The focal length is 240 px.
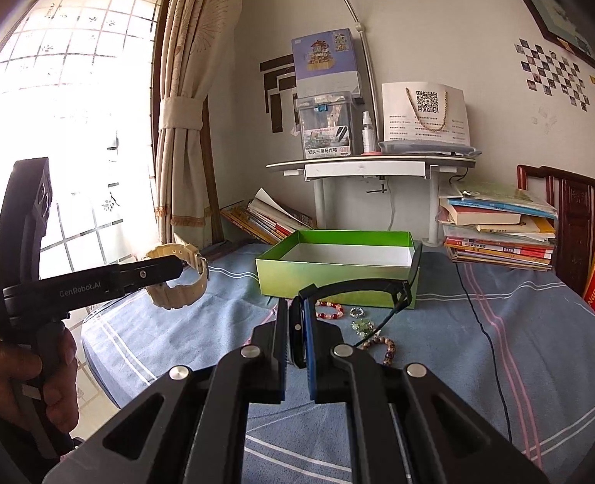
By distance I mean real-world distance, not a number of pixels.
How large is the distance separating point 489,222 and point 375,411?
0.509 m

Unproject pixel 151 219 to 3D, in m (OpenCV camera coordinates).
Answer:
(-0.476, -0.074, 0.666)

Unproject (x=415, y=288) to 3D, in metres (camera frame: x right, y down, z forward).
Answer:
(0.179, 0.070, 0.323)

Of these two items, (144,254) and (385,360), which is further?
(144,254)

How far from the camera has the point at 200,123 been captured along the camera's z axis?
564 millimetres

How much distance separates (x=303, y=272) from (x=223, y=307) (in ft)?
0.516

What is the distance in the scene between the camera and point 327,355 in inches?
3.08

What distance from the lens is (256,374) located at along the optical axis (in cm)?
7.0

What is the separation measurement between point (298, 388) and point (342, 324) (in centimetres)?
13.0

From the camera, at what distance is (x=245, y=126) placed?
2.621 ft

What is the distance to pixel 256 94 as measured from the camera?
747 mm

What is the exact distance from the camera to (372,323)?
1.001 ft

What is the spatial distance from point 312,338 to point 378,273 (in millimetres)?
277

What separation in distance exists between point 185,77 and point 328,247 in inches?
23.50

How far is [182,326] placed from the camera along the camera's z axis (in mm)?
342

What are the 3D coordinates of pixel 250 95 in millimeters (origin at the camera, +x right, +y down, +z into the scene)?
(-176, -547, 756)

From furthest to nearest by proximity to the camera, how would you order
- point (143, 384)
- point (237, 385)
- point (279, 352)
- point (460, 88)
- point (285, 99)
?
point (285, 99) → point (460, 88) → point (143, 384) → point (279, 352) → point (237, 385)

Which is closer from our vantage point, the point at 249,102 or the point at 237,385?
the point at 237,385

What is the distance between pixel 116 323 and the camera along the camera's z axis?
338mm

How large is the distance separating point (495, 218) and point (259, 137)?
77.2cm

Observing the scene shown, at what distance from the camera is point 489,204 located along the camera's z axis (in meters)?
0.369

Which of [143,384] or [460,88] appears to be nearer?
[143,384]

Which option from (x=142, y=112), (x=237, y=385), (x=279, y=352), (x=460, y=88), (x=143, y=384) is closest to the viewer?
(x=237, y=385)
